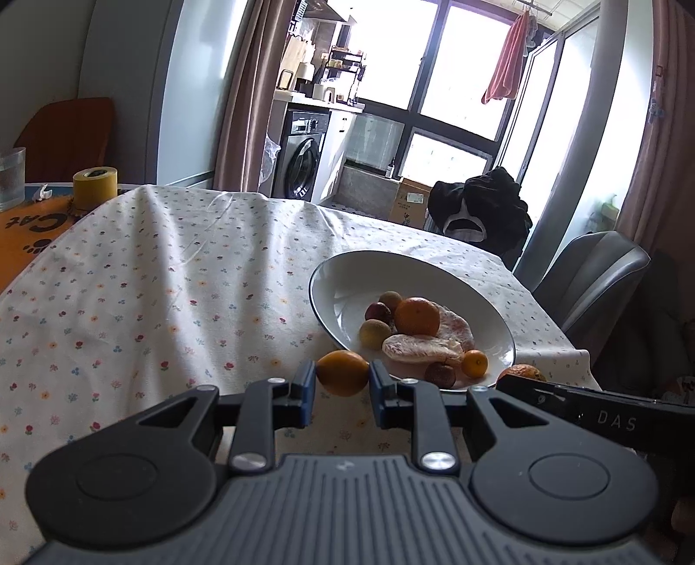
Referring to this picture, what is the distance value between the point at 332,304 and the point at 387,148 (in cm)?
283.6

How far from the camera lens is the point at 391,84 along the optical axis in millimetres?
2451

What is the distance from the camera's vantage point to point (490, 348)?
0.974ft

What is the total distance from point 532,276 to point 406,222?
138.6 centimetres

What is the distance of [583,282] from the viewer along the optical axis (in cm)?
96.5

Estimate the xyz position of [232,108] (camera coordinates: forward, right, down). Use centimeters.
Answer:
(103.1, -41.8, -68.2)

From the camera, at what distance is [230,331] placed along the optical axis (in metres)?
0.263

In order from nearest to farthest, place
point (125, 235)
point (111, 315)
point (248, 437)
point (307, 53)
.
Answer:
point (248, 437), point (111, 315), point (125, 235), point (307, 53)

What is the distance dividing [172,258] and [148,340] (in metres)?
0.116

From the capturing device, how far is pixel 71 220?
340 millimetres

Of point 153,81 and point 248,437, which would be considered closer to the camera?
point 248,437

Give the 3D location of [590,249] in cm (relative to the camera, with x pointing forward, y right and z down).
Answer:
(98.5, 96.7, -15.6)

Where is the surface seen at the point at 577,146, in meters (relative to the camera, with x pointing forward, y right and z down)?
(0.968, 0.962, -0.586)

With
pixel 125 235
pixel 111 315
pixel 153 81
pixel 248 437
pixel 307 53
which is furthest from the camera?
pixel 307 53

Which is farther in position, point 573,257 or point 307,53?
point 307,53

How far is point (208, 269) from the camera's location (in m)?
0.326

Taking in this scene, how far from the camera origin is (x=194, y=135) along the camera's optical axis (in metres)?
0.942

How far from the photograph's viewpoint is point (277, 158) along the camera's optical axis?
1.605 m

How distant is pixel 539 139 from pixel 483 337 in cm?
188.8

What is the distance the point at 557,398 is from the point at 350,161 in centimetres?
303.6

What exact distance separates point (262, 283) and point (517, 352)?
293 mm

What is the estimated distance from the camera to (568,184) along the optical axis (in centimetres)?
104.9

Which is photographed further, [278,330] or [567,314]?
[567,314]
